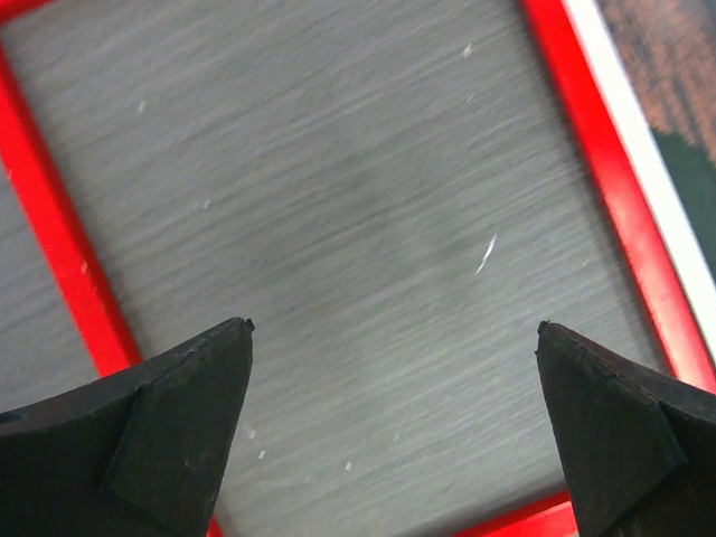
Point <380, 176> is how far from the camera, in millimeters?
295 millimeters

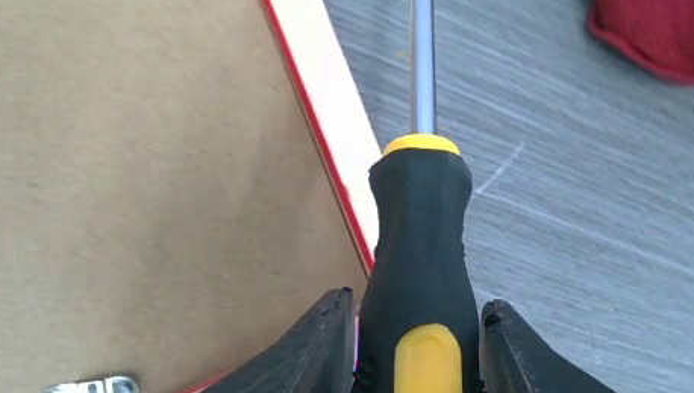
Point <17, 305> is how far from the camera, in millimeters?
185 millimeters

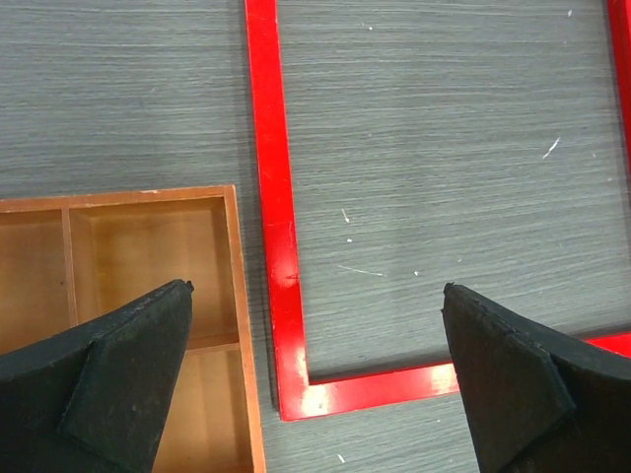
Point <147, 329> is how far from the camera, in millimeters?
113 millimeters

